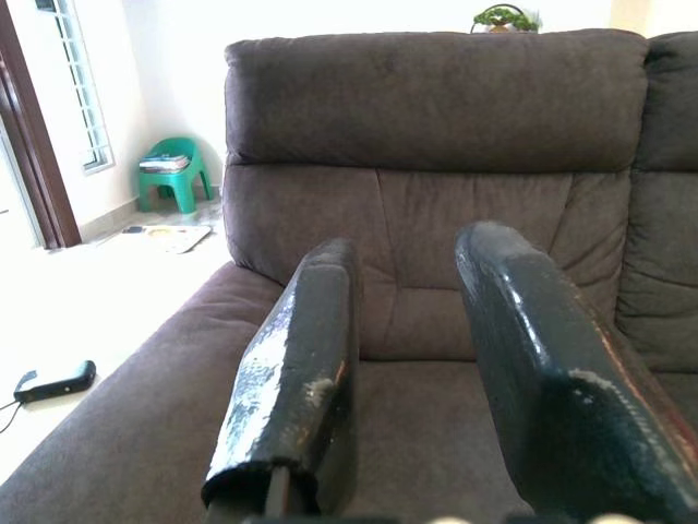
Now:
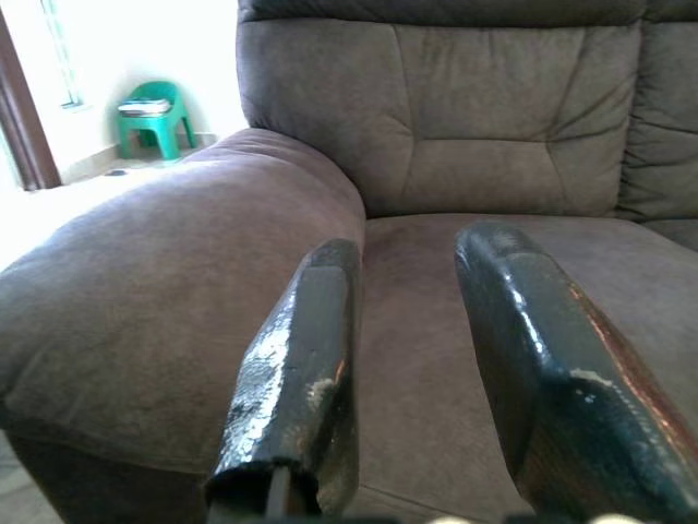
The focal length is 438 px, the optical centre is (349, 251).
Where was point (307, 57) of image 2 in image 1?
[289, 207]
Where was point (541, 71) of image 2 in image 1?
[527, 221]
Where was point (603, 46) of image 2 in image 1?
[591, 195]
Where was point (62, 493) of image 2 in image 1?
out of view
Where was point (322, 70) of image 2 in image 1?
[303, 221]
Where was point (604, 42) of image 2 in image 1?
[592, 191]
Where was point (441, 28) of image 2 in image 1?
[424, 178]
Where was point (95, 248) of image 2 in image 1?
out of view
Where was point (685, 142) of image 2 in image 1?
[680, 293]
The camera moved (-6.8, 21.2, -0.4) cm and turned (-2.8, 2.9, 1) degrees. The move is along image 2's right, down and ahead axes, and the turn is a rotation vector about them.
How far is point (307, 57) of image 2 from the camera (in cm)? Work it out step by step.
In image 1: (289, 207)
Lens distortion: small
Corrected for the turn = (289, 207) rotated by (2.8, -2.9, -1) degrees = (265, 186)
Parallax in y = 186 - 57 = 129 px
Pixels from centre = 186 - 251 = -65 px
Depth = (focal length * move down - pixels from centre * move ahead) / parallax = (438 * 21.2 - (-65) * (-0.4)) / 129 = (9285.6 - 26) / 129 = 9259.6 / 129 = 71.8 cm
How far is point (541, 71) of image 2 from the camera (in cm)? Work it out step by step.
In image 1: (527, 221)
Lens distortion: small
Corrected for the turn = (527, 221) rotated by (2.8, -2.9, -1) degrees = (502, 197)
Parallax in y = 197 - 71 = 126 px
Pixels from centre = 197 - 251 = -54 px
Depth = (focal length * move down - pixels from centre * move ahead) / parallax = (438 * 21.2 - (-54) * (-0.4)) / 126 = (9285.6 - 21.6) / 126 = 9264 / 126 = 73.5 cm
